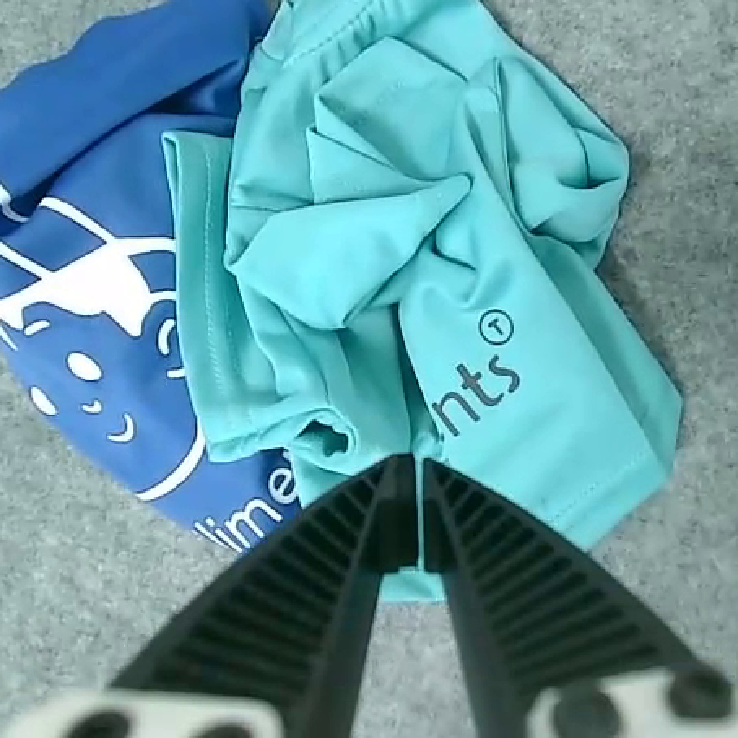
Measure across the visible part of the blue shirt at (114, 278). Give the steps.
Physical span ≈ 16.5 cm
Opposite edges: (99, 21), (127, 489)
Span in pixels = √((127 − 99)² + (489 − 21)²) = 469 px
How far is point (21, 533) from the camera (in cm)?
29.6
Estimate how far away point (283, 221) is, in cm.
22.6
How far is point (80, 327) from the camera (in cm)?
23.1
